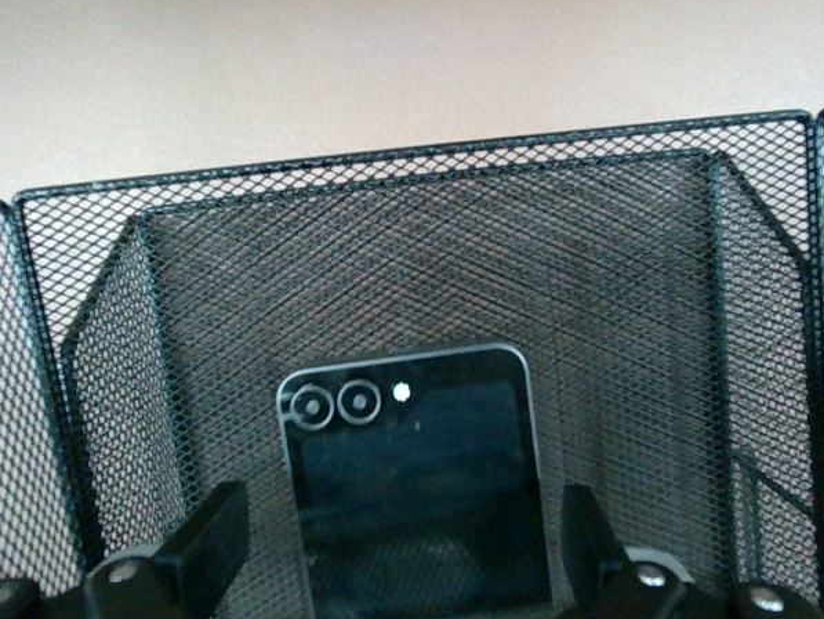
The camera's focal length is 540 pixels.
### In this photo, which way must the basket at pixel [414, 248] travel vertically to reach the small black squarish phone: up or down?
Down.

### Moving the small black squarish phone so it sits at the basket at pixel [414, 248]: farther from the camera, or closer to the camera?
Farther.

